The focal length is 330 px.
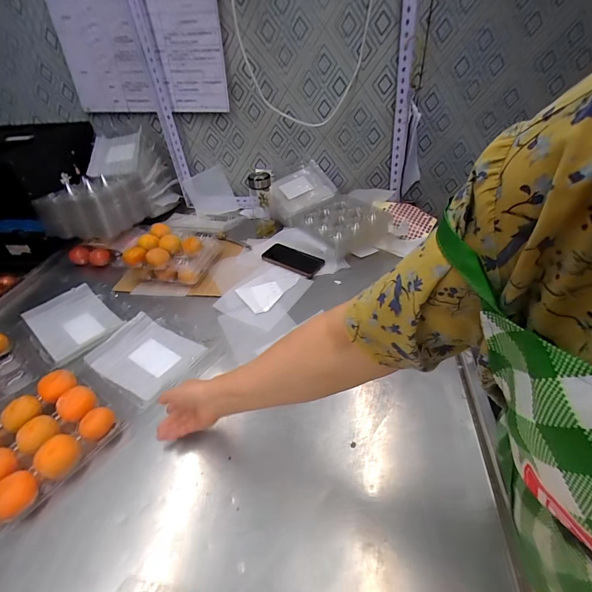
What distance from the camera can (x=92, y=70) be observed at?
1.081 meters

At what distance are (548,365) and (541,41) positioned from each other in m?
1.181

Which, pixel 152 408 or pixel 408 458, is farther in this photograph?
pixel 152 408

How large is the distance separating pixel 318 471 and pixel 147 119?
1.185m

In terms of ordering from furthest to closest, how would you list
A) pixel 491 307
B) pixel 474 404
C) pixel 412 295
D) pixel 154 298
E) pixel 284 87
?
pixel 284 87 → pixel 154 298 → pixel 474 404 → pixel 412 295 → pixel 491 307

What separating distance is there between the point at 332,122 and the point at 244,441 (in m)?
0.916

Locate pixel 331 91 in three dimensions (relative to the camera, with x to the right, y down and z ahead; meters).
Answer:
(0.104, -0.598, 0.976)

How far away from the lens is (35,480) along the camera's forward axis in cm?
47.8

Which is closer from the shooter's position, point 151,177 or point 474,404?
point 474,404

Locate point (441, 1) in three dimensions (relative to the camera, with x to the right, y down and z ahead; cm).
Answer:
(38.9, -79.1, 89.8)

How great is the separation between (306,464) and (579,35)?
4.323ft

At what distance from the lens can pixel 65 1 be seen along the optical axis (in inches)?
38.52

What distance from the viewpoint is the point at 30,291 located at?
851 millimetres

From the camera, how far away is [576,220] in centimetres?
17.1

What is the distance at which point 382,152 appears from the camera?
1.093m

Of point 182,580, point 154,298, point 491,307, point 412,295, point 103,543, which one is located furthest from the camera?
point 154,298

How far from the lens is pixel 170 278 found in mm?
833

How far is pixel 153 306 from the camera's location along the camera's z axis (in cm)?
79.2

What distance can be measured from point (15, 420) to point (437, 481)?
0.676 meters

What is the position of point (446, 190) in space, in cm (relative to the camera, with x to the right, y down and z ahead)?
(51.5, -36.2, 114.5)

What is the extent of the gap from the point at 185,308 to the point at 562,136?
28.41 inches

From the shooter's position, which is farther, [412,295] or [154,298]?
[154,298]

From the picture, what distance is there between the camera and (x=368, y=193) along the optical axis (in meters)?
1.020
